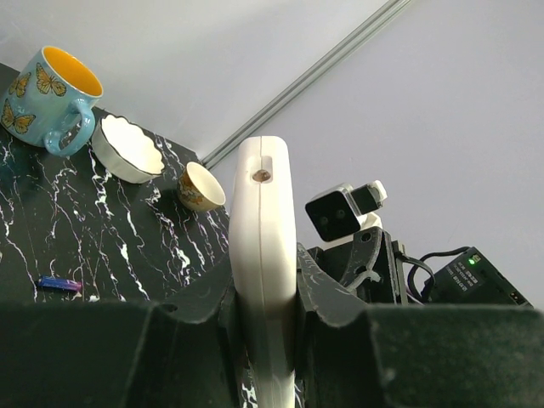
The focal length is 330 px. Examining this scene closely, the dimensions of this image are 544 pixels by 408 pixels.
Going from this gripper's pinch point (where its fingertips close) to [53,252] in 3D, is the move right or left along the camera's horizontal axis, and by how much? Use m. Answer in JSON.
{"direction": "left", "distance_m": 0.257}

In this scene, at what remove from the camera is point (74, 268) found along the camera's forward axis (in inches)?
15.62

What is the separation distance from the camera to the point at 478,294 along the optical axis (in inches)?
9.85

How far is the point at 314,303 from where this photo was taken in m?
0.08

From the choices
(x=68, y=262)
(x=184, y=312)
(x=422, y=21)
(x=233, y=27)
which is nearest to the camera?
(x=184, y=312)

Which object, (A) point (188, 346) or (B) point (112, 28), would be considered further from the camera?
(B) point (112, 28)

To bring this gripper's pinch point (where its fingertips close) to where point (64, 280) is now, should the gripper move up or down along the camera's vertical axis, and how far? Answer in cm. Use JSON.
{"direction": "down", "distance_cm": 6.3}

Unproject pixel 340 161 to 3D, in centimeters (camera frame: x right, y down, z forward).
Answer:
(17.0, -11.5, 84.1)

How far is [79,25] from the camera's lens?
52.9 cm

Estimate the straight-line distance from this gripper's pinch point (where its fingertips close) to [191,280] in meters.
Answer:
0.46

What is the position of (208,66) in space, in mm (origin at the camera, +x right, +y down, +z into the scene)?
(-142, -308, 724)

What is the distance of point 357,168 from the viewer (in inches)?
32.30

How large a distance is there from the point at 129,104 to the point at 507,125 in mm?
806

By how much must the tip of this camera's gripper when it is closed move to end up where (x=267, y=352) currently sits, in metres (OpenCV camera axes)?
(0.000, 0.024, -0.052)

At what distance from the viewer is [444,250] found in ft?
2.34

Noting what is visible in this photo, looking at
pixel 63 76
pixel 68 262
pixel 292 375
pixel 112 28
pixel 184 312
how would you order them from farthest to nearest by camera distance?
pixel 112 28
pixel 63 76
pixel 68 262
pixel 292 375
pixel 184 312

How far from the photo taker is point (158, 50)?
2.073ft

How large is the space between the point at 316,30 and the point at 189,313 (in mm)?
863

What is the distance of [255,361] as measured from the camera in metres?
0.10

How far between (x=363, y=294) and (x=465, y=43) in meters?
0.80

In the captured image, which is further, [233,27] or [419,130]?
[419,130]

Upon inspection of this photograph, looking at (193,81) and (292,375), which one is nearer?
(292,375)

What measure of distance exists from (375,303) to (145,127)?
0.72 m

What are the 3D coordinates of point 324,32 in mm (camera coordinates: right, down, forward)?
(127, -432, 816)

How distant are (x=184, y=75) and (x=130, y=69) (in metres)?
0.12

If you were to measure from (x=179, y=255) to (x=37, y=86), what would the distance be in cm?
32.2

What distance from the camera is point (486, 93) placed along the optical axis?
0.73m
